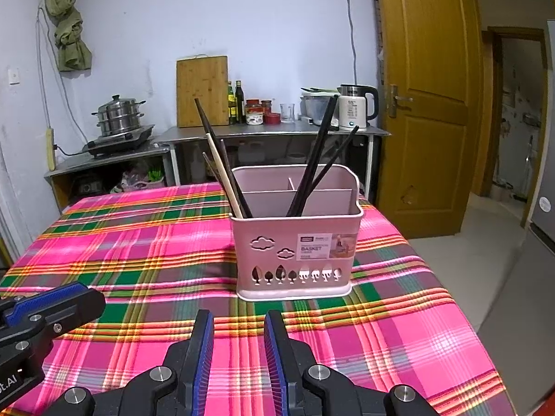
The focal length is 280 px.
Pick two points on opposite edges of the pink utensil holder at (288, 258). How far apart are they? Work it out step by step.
Real size: about 17.0 cm
Edges: (295, 165), (299, 298)
Size in the image = sqrt((299 - 295)^2 + (298 - 165)^2) = 133 px
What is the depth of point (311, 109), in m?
1.447
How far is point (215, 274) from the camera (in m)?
0.393
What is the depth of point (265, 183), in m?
0.365
